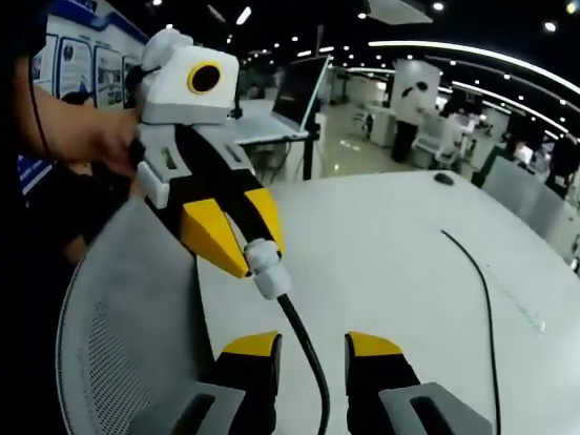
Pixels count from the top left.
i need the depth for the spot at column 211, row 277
35.4 centimeters
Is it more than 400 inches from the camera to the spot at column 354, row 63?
no
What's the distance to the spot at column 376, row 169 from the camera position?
288.7 centimeters
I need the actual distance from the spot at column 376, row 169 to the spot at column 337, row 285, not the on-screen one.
288.1 centimeters
